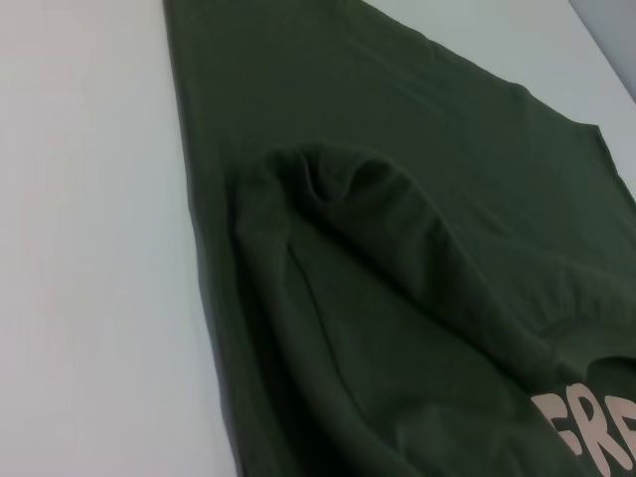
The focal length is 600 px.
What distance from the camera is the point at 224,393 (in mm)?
200

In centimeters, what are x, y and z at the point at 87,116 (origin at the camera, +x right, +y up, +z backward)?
(-8.4, 4.7, -22.9)

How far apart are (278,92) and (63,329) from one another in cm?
18.5

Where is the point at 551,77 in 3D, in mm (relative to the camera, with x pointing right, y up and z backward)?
(270, 187, -687)

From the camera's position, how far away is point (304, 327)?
0.758 ft

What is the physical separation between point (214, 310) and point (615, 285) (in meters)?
0.361

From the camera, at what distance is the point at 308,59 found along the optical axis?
1.181 ft

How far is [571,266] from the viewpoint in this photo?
16.89 inches

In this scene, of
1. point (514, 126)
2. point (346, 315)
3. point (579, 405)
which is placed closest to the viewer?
point (346, 315)

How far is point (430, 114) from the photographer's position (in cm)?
42.6

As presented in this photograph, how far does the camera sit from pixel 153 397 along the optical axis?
184 mm

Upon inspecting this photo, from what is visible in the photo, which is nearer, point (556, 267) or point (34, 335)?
point (34, 335)

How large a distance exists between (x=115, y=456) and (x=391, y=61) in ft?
1.131

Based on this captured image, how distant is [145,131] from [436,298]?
0.470ft

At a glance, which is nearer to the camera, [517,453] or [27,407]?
[27,407]

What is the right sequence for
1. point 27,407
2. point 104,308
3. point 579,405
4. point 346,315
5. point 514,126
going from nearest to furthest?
point 27,407
point 104,308
point 346,315
point 579,405
point 514,126

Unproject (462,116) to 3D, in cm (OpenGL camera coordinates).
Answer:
(11.4, 9.5, -45.9)

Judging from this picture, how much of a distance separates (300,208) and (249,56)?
11.2 centimetres

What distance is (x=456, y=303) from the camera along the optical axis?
0.269 m

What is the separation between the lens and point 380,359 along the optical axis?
0.251 m

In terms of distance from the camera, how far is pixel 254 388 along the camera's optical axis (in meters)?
0.204

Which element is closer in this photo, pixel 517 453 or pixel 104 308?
pixel 104 308

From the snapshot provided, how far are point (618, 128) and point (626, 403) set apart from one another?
0.494 meters
